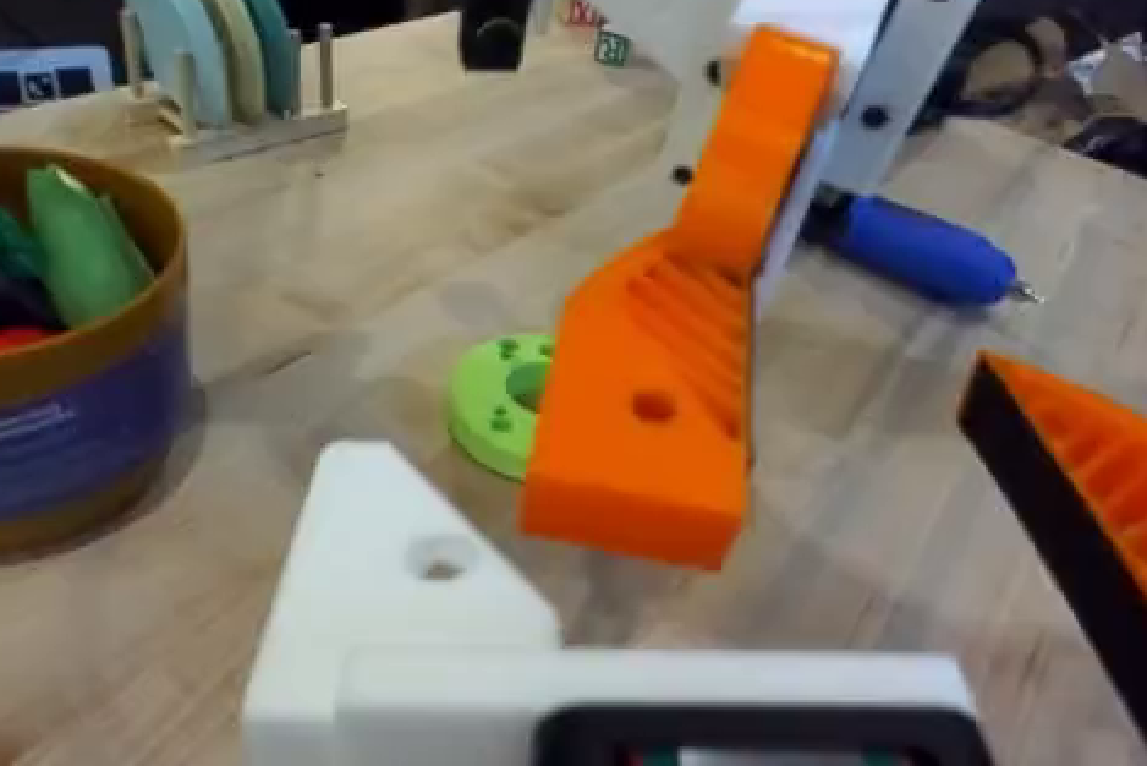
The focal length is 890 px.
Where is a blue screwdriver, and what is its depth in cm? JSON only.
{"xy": [903, 243], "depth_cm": 56.2}
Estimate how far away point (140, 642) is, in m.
0.30
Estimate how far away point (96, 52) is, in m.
1.43
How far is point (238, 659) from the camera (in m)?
0.30
